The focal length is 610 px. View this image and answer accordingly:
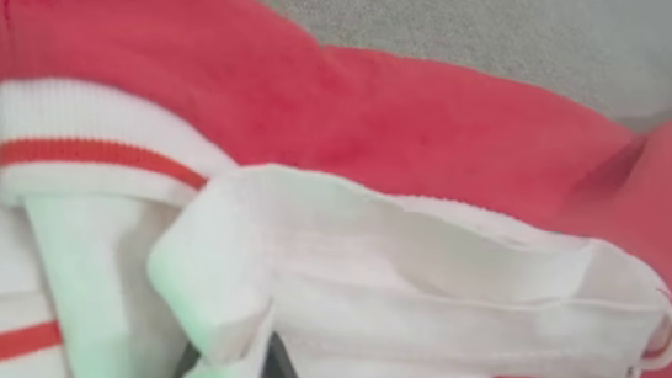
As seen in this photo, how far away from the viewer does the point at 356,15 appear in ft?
0.660

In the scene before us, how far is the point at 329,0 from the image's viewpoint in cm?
19.5

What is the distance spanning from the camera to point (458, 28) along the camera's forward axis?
237 millimetres

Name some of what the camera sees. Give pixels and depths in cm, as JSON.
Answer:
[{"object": "garment", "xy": [321, 101], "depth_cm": 16.0}]

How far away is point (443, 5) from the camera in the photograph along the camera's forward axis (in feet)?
0.775

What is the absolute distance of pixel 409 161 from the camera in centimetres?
18.1
